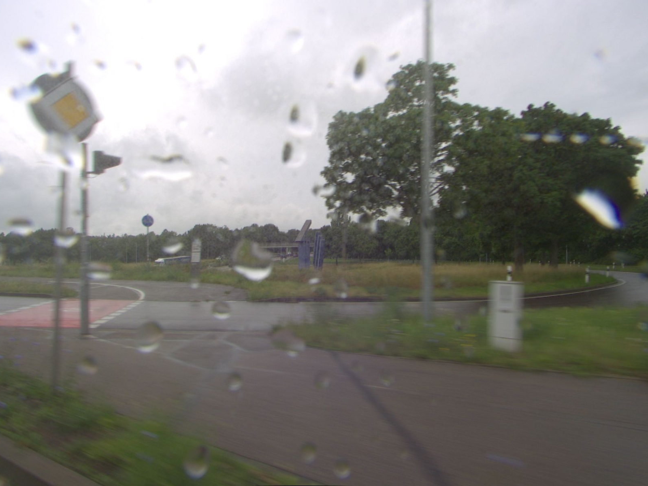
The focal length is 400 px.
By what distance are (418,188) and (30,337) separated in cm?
1687

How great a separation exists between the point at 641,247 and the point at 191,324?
93141mm

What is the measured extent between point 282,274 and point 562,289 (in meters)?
14.9

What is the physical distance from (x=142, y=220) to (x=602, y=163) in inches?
978

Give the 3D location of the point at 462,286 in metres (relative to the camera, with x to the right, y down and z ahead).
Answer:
(6.90, 2.10, 20.37)

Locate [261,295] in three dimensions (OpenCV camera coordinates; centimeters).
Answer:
(-235, 191, 1477)

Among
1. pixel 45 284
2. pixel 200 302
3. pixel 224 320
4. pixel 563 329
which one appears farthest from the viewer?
pixel 45 284

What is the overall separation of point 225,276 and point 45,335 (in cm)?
1431

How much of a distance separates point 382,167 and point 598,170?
16040 mm

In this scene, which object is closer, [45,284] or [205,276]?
[45,284]

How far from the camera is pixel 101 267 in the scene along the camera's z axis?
933 inches

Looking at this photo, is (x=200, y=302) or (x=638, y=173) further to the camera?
(x=638, y=173)

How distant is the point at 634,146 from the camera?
2411 centimetres

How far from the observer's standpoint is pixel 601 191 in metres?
24.4

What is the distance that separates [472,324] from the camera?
749cm

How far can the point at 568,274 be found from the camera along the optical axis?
2889cm

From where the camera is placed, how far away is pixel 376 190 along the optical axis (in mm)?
20416

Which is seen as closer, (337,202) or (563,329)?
(563,329)

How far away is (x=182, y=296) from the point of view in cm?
1491

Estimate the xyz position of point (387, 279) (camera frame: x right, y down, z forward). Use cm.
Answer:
(296, 167, 1888)

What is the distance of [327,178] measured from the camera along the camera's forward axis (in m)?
21.4

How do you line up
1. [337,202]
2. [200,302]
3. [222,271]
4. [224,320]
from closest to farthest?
[224,320] < [200,302] < [337,202] < [222,271]

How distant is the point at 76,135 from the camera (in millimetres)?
3486
